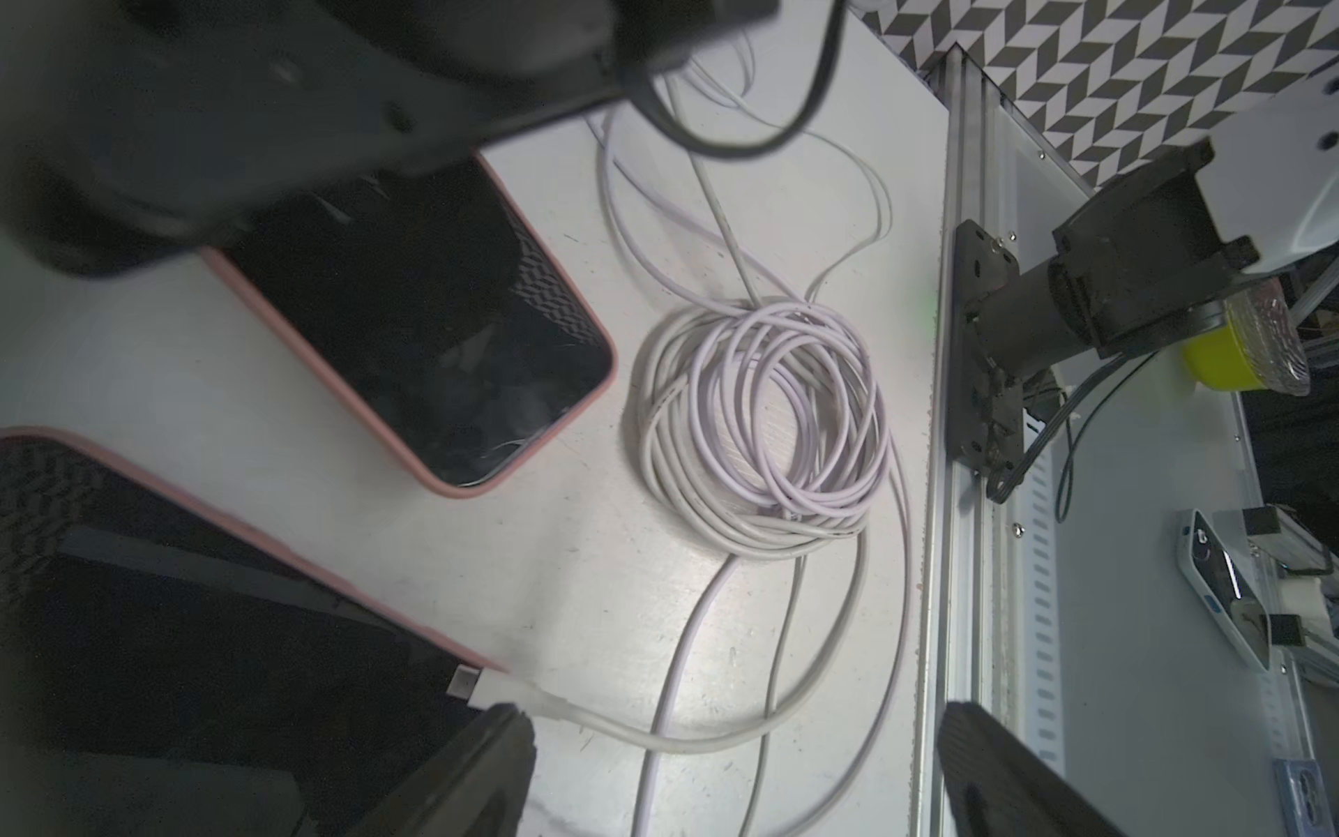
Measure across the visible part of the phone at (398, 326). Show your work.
Actual size ≈ 7.0 cm
Edge pixels: (330, 386), (523, 220)
Apparent size = √((523 − 330)² + (386 − 220)²) = 255 px
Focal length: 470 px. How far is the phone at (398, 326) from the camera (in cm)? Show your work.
Depth = focal length × actual size / apparent size = 470 × 7.0 / 255 = 12.9 cm
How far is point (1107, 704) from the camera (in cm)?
31.9
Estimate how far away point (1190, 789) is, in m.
0.34
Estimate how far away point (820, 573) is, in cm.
23.5
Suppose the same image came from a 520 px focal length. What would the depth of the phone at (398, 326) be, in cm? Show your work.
Depth = focal length × actual size / apparent size = 520 × 7.0 / 255 = 14.3 cm
